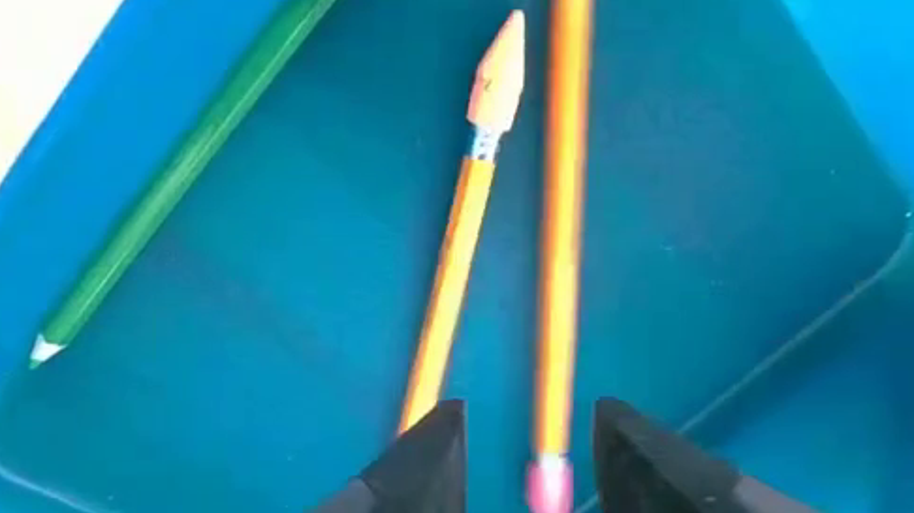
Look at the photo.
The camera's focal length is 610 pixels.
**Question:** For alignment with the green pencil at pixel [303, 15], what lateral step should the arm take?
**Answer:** left by 1.9in

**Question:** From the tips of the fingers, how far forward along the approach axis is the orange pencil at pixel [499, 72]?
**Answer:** approx. 2.0in

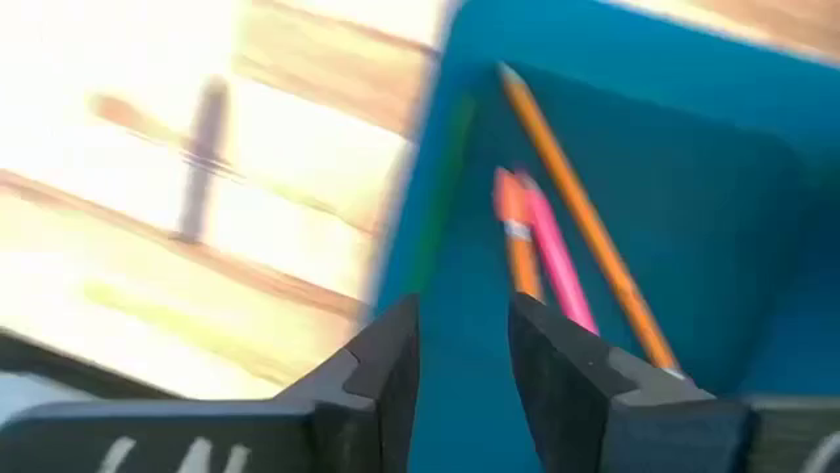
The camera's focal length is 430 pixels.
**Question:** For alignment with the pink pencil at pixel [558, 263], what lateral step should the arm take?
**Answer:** right by 2.1in

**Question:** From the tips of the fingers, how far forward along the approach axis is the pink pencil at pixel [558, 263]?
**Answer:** approx. 3.7in

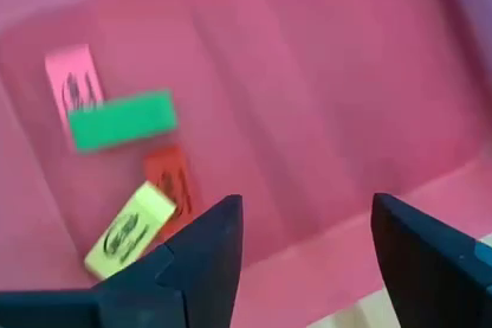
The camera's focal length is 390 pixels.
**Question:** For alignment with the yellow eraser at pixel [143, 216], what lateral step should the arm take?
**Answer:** left by 3.0in

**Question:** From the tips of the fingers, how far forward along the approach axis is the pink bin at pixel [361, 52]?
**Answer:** approx. 5.1in

